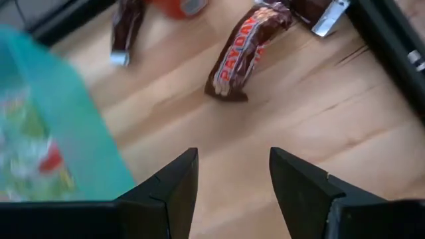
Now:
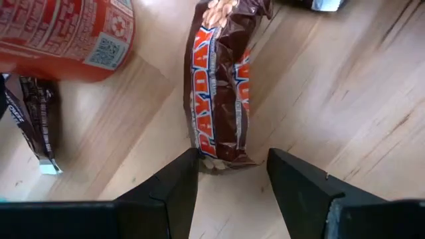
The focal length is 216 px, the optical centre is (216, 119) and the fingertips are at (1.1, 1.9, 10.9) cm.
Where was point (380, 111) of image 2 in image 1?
[322, 98]
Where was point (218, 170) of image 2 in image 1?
[222, 96]
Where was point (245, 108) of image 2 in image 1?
[252, 69]
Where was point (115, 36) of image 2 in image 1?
out of view
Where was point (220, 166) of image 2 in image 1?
[225, 92]
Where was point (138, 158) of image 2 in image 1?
[175, 76]
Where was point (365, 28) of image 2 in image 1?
[333, 52]
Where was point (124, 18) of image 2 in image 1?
out of view
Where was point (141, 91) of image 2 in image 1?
[194, 38]
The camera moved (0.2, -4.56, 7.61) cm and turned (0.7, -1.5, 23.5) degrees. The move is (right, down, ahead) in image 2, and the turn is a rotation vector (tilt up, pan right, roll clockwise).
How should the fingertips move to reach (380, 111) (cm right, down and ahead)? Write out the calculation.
Match in image 1: (322, 98)
Lens distortion: small
With the camera's turn undone = (322, 98) rotated by (-0.7, 1.5, -23.5) degrees = (312, 58)
Disparity in x = 312 - 380 = -68 px
Pixels from centre = 312 - 216 = 96 px
Depth = (focal length * move right - pixels from centre * move ahead) / disparity = (216 * 0.2 - 96 * 7.61) / (-68) = (43.2 - 730.56) / (-68) = -687.36 / (-68) = 10.1 cm
Right of the camera = (x - centre x) * depth / focal length = (380 - 216) * 10.1 / 216 = 7.7 cm
Down from the camera = (y - centre y) * depth / focal length = (111 - 119) * 10.1 / 216 = -0.4 cm
From the fingertips = (right, down, depth) - fingertips = (7.7, -0.4, 10.1) - (1.1, 1.9, 10.9) = (6.6, -2.3, -0.8) cm
Would the fingertips close on that exact spot? no
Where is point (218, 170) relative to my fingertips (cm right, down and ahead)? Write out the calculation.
Match in image 1: (222, 96)
Lens distortion: small
With the camera's turn undone = (222, 96) rotated by (-0.7, 1.5, -23.5) degrees = (218, 97)
Disparity in y = 97 - 170 = -73 px
Pixels from centre = 97 - 119 = -22 px
Depth = (focal length * move down - pixels from centre * move ahead) / disparity = (216 * (-4.56) - (-22) * 7.61) / (-73) = (-984.96 - (-167.42)) / (-73) = -817.54 / (-73) = 11.2 cm
Right of the camera = (x - centre x) * depth / focal length = (218 - 216) * 11.2 / 216 = 0.1 cm
Down from the camera = (y - centre y) * depth / focal length = (170 - 119) * 11.2 / 216 = 2.6 cm
From the fingertips = (right, down, depth) - fingertips = (0.1, 2.6, 11.2) - (1.1, 1.9, 10.9) = (-1.0, 0.7, 0.3) cm
Would the fingertips close on that exact spot? yes
